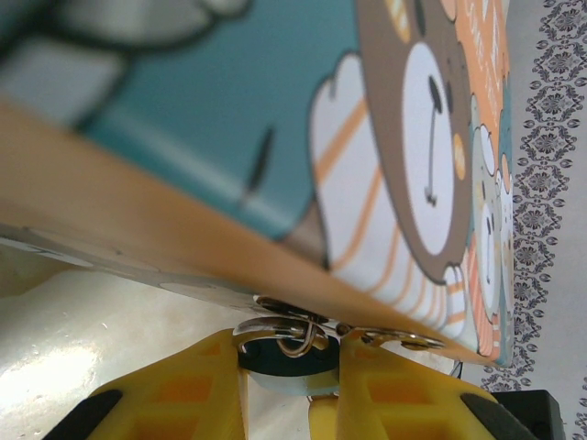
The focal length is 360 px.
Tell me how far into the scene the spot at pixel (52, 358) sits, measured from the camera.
around 100 millimetres
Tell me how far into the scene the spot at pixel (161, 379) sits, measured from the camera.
around 70 millimetres
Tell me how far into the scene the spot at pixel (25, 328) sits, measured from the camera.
around 94 millimetres
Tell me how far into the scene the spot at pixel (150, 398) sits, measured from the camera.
around 64 millimetres
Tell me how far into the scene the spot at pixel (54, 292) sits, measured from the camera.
around 98 millimetres
